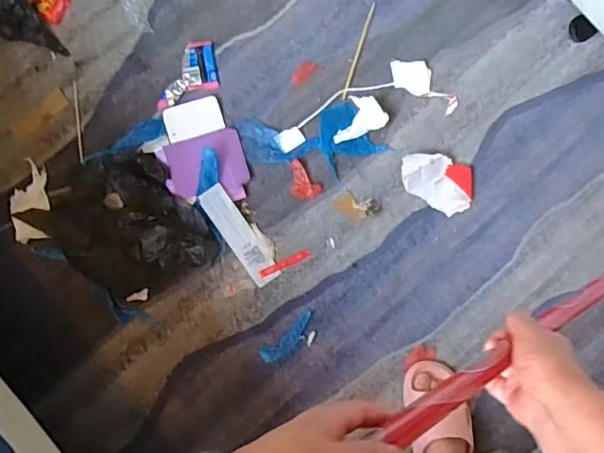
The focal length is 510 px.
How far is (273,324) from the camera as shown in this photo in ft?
2.950

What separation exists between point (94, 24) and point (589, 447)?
0.973 metres

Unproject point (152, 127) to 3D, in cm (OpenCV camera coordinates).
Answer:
(-26.5, -17.5, 91.0)

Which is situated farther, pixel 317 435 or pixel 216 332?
pixel 216 332

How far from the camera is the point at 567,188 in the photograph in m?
0.920

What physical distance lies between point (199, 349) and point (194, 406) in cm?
9.8

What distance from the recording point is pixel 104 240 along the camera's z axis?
0.874 m

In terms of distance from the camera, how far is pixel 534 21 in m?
0.938

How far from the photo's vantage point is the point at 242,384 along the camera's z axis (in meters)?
0.891

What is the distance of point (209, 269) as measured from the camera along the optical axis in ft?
2.941

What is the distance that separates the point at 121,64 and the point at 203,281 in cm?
41.8

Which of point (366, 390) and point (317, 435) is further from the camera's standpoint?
point (366, 390)

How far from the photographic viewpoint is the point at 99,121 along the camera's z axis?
921 millimetres

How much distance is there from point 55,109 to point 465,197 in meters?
0.750

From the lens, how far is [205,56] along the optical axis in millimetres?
932

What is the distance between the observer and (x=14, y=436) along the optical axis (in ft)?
2.164

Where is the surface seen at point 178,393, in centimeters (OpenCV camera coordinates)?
(-21.3, 28.9, 89.2)

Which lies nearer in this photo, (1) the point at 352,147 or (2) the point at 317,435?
(2) the point at 317,435

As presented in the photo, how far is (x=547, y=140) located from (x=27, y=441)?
0.951 metres

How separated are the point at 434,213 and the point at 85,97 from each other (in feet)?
2.165

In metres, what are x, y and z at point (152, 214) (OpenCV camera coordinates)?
(-0.257, -0.020, 0.884)
